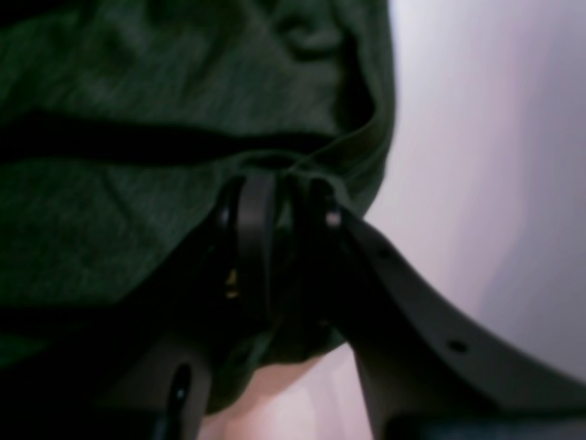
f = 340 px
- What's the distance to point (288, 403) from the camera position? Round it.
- 14 cm
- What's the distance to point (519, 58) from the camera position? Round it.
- 17 cm
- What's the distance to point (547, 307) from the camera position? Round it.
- 18 cm
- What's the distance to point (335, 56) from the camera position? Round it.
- 14 cm
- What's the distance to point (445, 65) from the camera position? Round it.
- 16 cm
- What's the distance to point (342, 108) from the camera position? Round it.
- 14 cm
